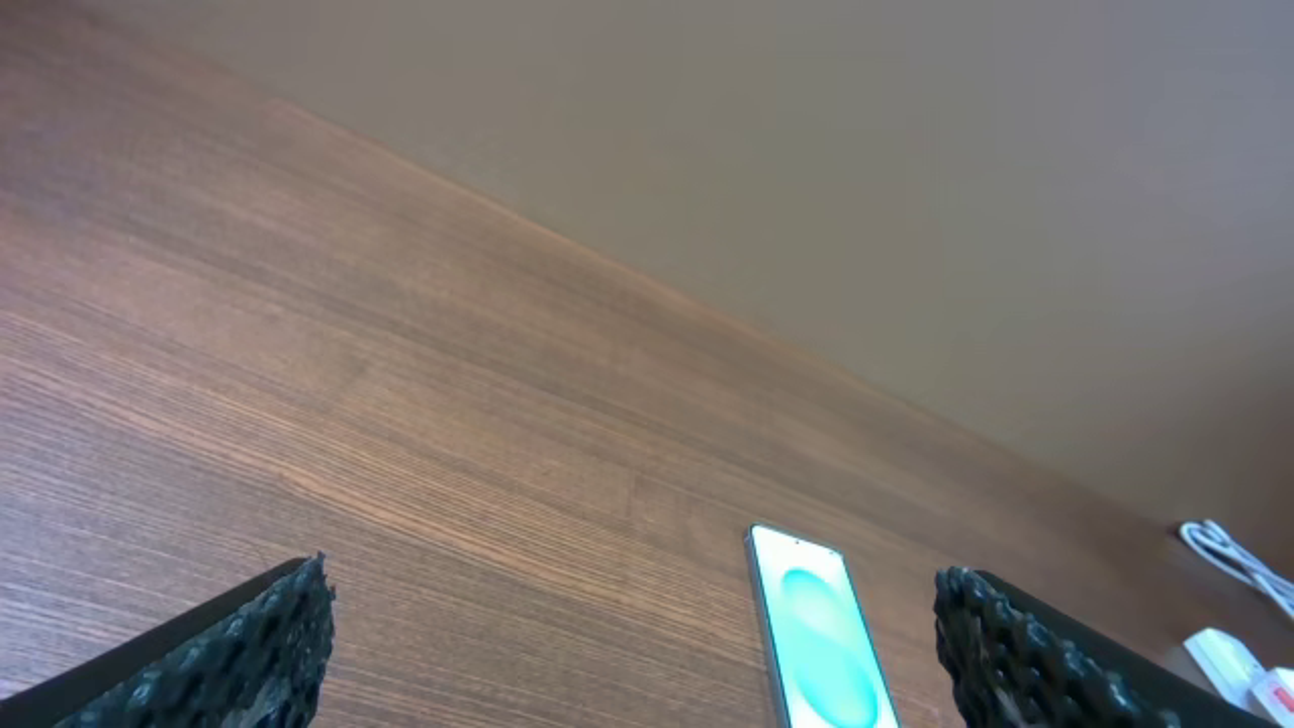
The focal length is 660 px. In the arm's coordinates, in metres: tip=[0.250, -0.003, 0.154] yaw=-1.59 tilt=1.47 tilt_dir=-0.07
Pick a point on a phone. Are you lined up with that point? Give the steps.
Phone: pixel (823, 666)
Going straight down, the gripper lands: below the image
Offset right in the image: about 0.184 m
Offset up in the image: about 0.136 m
Image right, in the arm's axes = (cos(yaw), sin(yaw)) = (cos(-1.59), sin(-1.59)) = (-0.019, -1.000)
Image up, in the arm's axes = (-sin(yaw), cos(yaw)) = (1.000, -0.019)
Move = offset right * image right + offset up * image up = 0.184 * (-0.019, -1.000) + 0.136 * (1.000, -0.019) = (0.133, -0.187) m
Target = tip + move = (0.250, -0.003) + (0.133, -0.187) = (0.383, -0.190) m
Length of the move = sqrt(0.133^2 + (-0.187)^2) = 0.229 m
Lined up (within 0.02 m)? 0.229 >= 0.02, so no
